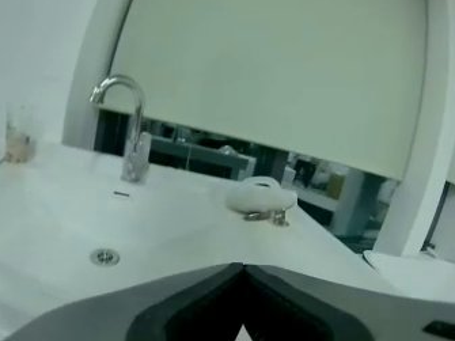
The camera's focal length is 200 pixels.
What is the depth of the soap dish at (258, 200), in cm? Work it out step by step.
Real span ≈ 19.3 cm
Edges: (227, 193), (297, 205)
Apparent span = √((297 − 227)² + (205 − 193)²) = 71 px
Distance = focal length × real span / apparent span = 200 × 19.3 / 71 = 54.4 cm
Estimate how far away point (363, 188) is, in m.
1.338
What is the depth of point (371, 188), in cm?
134.4
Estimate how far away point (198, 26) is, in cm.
69.5
